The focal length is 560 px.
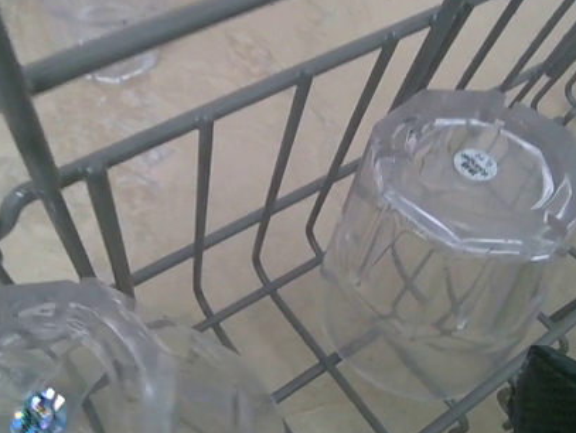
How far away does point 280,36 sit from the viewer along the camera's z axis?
1.208 feet

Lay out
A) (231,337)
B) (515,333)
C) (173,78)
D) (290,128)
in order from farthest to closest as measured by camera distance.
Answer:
(173,78) → (231,337) → (515,333) → (290,128)

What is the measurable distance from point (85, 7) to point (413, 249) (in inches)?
8.07

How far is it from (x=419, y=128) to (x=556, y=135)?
0.141ft

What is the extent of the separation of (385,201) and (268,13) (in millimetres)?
252

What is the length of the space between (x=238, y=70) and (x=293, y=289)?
0.148 m

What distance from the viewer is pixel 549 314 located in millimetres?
298

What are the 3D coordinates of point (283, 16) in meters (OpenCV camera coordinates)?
(-0.003, -0.138, 0.377)

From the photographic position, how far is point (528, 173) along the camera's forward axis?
17.5cm

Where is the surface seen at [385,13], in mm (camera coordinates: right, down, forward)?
(69, -145, 396)

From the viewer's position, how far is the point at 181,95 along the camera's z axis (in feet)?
1.087

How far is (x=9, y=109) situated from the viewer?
0.074 m

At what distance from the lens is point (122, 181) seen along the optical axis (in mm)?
297

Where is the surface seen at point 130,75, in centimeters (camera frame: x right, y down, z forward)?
(-9.7, -8.6, 33.2)

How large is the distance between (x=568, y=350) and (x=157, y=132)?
24.6cm

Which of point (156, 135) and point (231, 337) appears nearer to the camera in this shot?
point (156, 135)

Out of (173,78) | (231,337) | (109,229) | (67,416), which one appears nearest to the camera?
(67,416)

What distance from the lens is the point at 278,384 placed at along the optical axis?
26.1 cm

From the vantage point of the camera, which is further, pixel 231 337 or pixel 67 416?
pixel 231 337

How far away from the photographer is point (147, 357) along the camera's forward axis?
4.68 inches

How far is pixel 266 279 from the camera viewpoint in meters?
0.255

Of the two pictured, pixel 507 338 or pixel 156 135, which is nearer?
pixel 156 135

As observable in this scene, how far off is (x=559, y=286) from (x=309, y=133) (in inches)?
6.26
